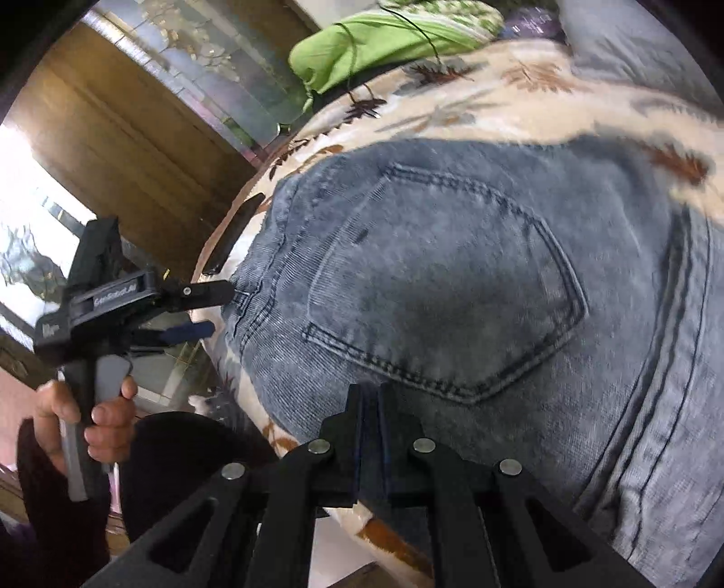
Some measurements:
Operator: Camera-to-point at <308, 453> range?
Robot: 7.5cm
Operator: In this image, which is closer: the point at <192, 211> or the point at <328, 106>?
Robot: the point at <328, 106>
Operator: Report the depth value at the point at <232, 388>.
Robot: 24.3cm
